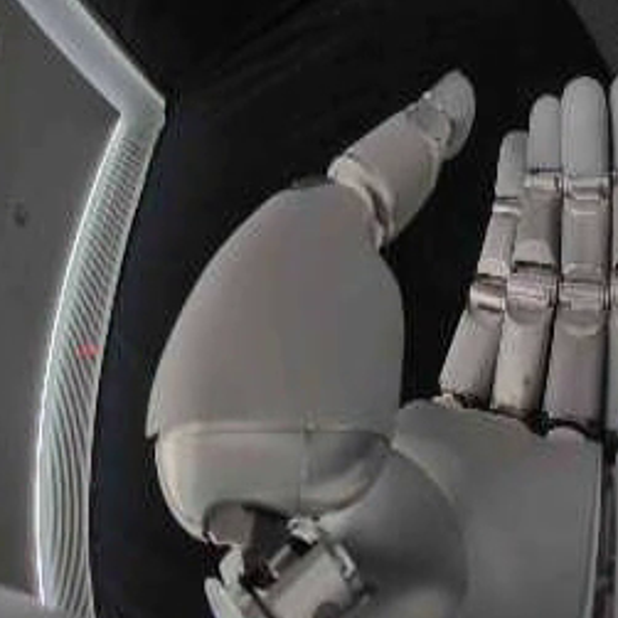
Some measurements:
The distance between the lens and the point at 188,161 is 1.517m.
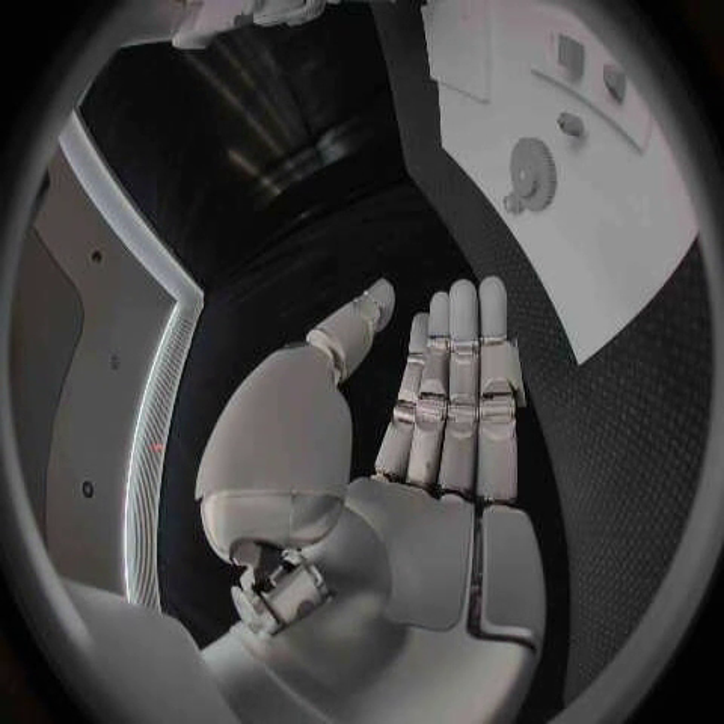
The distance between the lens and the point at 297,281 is 1.162m.
